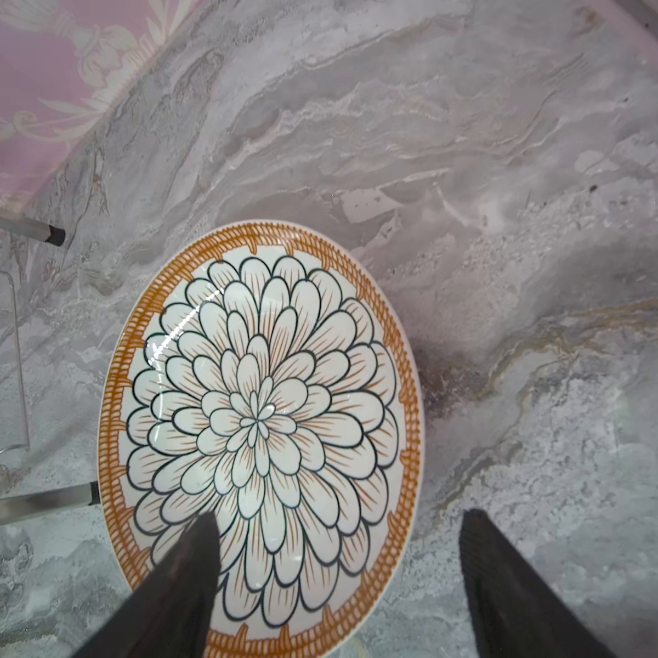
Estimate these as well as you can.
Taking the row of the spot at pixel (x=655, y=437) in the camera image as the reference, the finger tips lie below it.
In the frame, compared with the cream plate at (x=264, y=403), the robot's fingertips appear lower.
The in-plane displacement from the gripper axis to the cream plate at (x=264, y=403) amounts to 5 cm to the left and 6 cm down.
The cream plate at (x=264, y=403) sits 14 cm from the gripper's fingertips.
